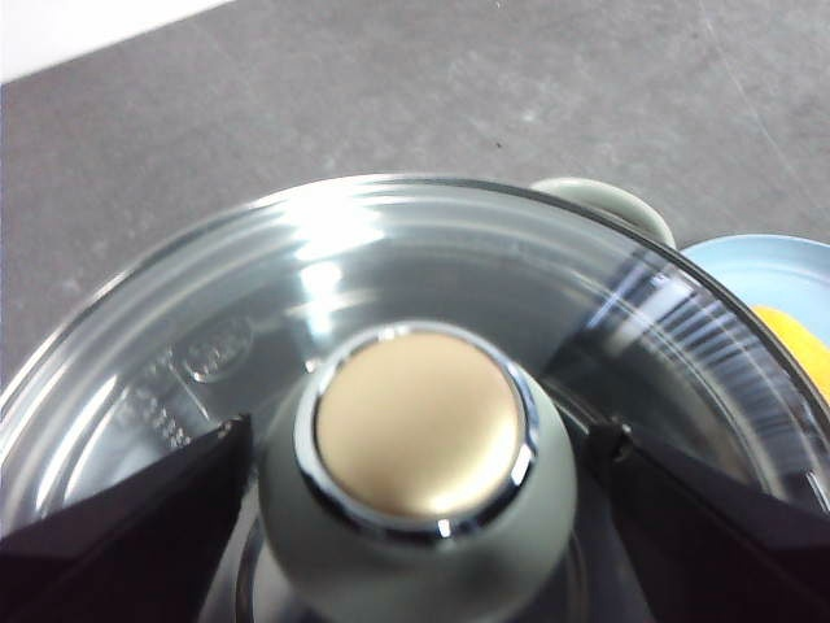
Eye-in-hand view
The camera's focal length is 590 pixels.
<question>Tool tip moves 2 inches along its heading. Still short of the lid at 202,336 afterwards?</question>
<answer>Yes</answer>
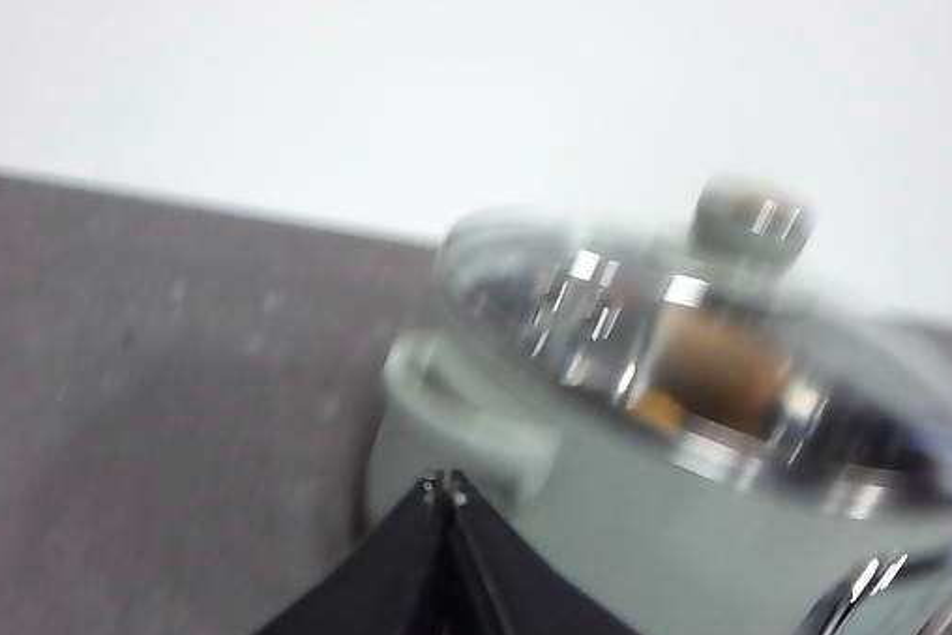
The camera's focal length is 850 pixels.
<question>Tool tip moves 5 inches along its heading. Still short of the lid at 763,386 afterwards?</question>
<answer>Yes</answer>
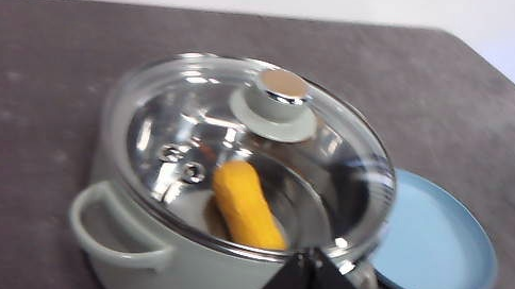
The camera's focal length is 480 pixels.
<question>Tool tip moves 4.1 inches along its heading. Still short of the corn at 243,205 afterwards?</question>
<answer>Yes</answer>
